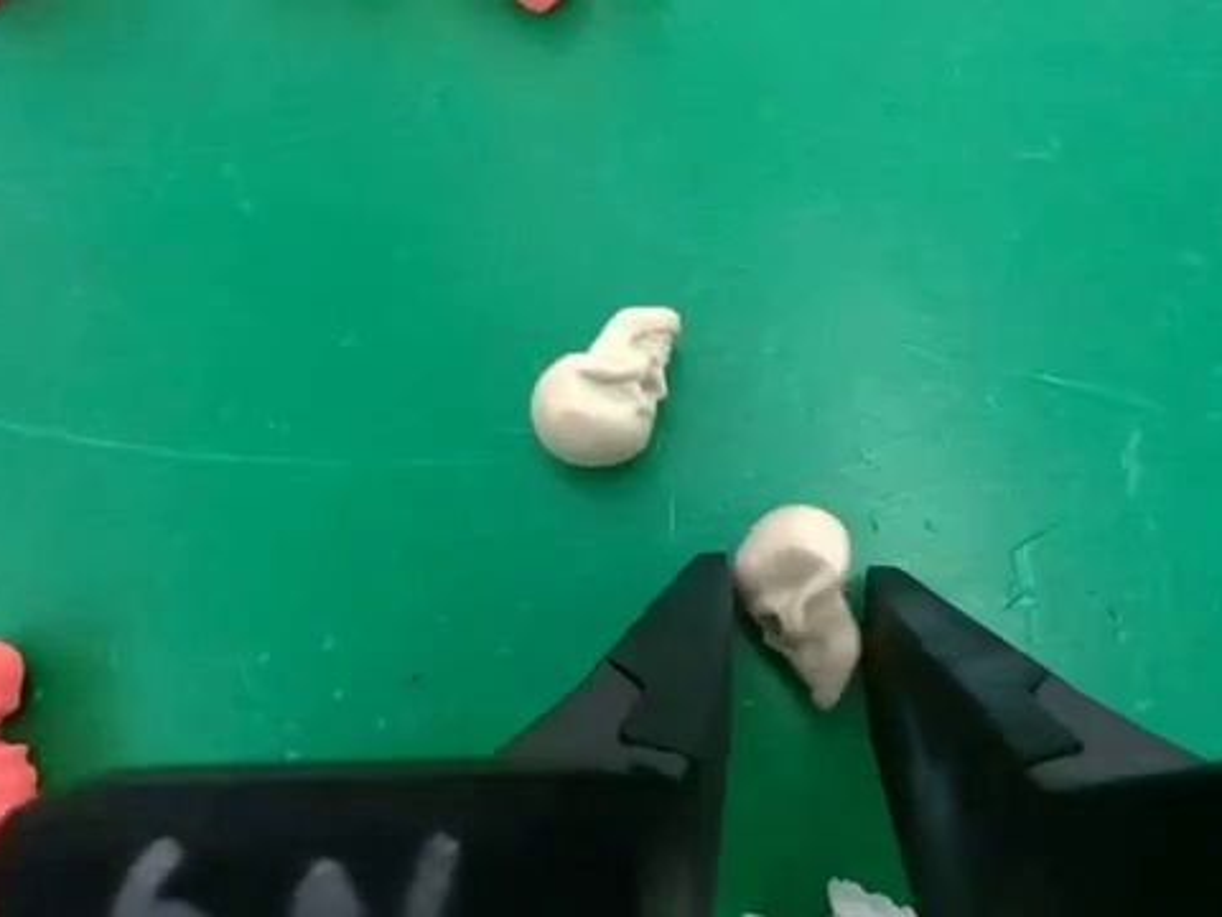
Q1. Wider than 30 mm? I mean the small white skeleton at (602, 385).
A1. nope

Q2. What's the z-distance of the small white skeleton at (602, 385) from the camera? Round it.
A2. 0.11 m

